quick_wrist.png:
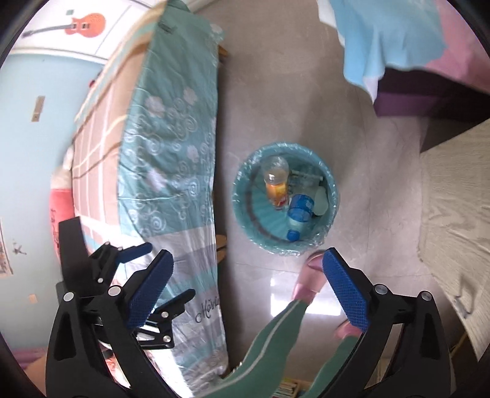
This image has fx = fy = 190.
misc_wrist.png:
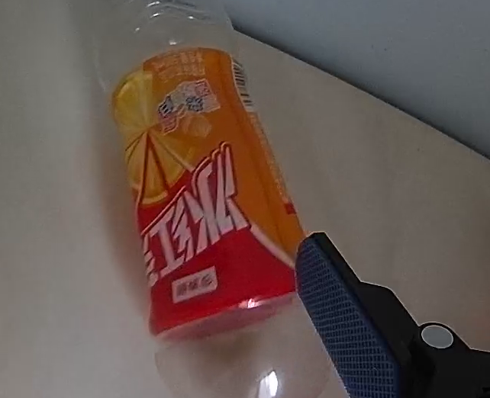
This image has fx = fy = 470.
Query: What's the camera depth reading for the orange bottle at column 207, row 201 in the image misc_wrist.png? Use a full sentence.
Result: The range from the camera to the orange bottle at column 207, row 201 in the image misc_wrist.png is 0.152 m.
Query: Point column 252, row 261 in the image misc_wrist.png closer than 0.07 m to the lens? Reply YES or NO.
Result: NO
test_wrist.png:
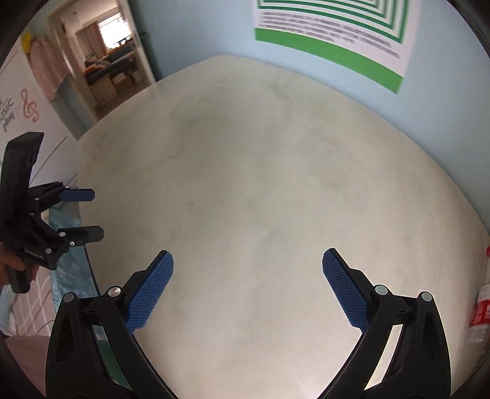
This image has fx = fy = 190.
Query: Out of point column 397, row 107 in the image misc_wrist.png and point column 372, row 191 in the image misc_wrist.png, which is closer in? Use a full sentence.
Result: Of point column 372, row 191 in the image misc_wrist.png and point column 397, row 107 in the image misc_wrist.png, the one nearer the lens is point column 372, row 191 in the image misc_wrist.png.
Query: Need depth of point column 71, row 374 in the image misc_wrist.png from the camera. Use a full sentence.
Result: Measured from the camera, point column 71, row 374 in the image misc_wrist.png is 0.169 m away.
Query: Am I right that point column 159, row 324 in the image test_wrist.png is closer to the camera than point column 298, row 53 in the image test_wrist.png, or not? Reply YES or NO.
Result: YES
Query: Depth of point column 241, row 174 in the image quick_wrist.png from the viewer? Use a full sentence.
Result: The camera sees point column 241, row 174 in the image quick_wrist.png at a depth of 0.426 m.
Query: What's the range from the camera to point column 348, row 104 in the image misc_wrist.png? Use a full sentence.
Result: The camera is separated from point column 348, row 104 in the image misc_wrist.png by 0.253 m.
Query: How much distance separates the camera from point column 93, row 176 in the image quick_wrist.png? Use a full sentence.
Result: The camera depth at point column 93, row 176 in the image quick_wrist.png is 0.557 m.
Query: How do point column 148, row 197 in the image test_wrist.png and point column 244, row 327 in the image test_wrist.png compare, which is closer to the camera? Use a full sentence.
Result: Point column 148, row 197 in the image test_wrist.png and point column 244, row 327 in the image test_wrist.png differ in depth, and the closer of them is point column 244, row 327 in the image test_wrist.png.
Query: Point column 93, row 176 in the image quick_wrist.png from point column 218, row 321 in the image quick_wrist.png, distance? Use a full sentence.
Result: As the crow flies, point column 93, row 176 in the image quick_wrist.png to point column 218, row 321 in the image quick_wrist.png is 0.775 m.
